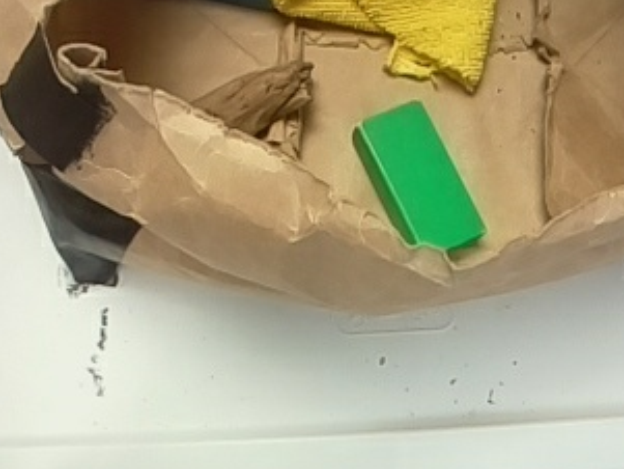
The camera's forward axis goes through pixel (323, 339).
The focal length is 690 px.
x, y, z in cm of the chip relative to the camera (x right, y down, z forward)? Answer: (-2.5, -9.2, 26.1)
